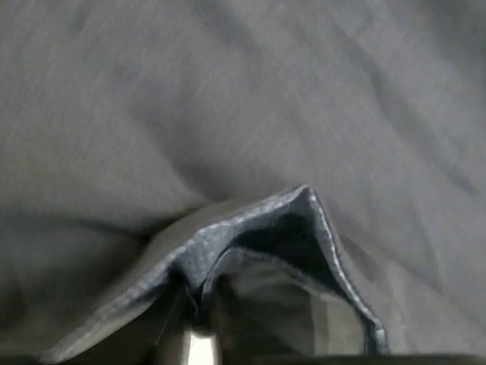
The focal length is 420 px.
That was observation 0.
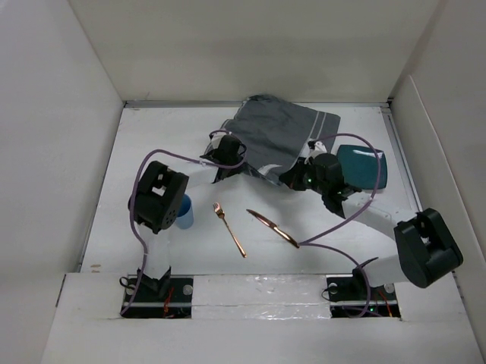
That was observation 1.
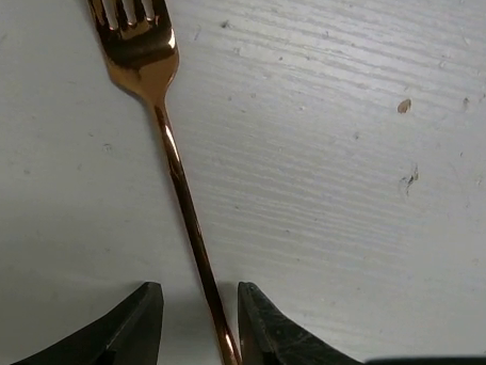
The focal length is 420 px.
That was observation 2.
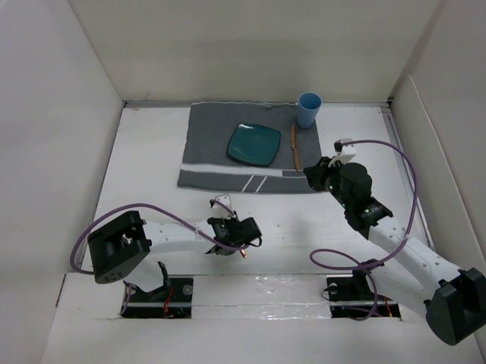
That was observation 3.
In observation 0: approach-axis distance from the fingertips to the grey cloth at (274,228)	1.5 centimetres
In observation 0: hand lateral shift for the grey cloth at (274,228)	right by 2.8 centimetres
